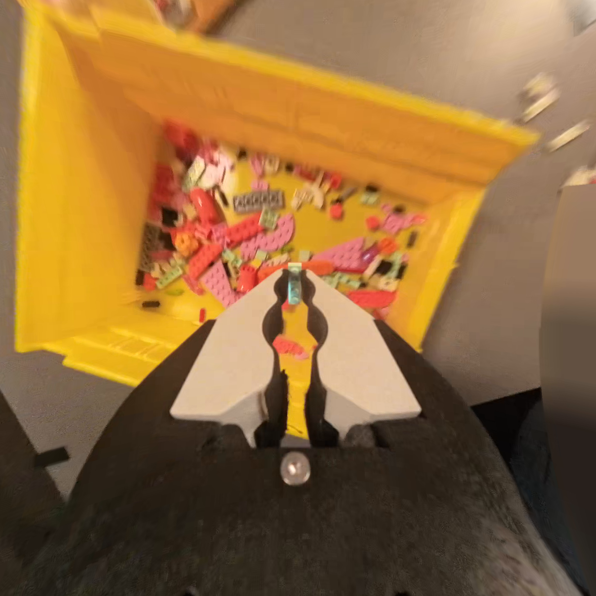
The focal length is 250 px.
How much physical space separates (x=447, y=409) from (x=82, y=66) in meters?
0.27

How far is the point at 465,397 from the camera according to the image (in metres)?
0.27

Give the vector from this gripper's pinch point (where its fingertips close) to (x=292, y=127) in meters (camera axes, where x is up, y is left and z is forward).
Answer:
(0.107, 0.004, 0.026)

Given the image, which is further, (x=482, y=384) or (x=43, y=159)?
(x=482, y=384)

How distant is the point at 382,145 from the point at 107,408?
0.40m

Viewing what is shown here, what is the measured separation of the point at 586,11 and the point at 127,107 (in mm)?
369

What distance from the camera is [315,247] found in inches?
9.71

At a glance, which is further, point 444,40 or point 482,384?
point 482,384

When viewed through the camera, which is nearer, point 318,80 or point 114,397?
point 318,80

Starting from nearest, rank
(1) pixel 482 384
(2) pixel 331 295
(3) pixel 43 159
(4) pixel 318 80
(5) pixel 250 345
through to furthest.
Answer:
(5) pixel 250 345 < (2) pixel 331 295 < (4) pixel 318 80 < (3) pixel 43 159 < (1) pixel 482 384

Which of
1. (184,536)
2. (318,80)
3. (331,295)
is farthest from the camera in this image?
(318,80)

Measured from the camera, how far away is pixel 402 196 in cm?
23.3

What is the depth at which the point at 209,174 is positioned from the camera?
237 mm

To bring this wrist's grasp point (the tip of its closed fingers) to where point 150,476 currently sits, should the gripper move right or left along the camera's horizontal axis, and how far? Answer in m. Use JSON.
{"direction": "left", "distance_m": 0.031}

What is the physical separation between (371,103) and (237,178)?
0.14 meters

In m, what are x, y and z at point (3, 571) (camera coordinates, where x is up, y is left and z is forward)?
(-1.452, 1.561, 1.326)

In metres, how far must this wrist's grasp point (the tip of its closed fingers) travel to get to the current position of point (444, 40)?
0.24

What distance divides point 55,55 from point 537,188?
14.62 inches

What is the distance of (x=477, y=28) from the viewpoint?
0.21 metres

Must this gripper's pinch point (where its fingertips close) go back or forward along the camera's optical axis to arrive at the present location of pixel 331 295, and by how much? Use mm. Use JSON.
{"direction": "back", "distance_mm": 42}

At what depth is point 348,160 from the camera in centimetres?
20.1

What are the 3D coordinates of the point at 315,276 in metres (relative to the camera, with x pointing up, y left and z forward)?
(0.011, -0.009, 0.126)

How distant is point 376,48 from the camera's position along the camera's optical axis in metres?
0.21

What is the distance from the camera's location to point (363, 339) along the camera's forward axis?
0.09 metres

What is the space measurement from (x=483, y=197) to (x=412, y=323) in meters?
0.14

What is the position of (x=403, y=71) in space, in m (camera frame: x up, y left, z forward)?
(0.195, -0.091, 0.215)

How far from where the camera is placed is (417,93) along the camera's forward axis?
0.716 ft
